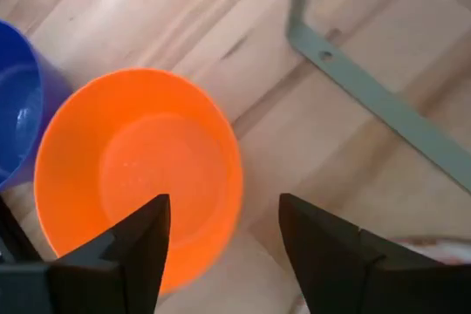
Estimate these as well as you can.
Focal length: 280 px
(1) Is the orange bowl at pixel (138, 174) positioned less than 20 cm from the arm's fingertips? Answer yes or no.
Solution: Yes.
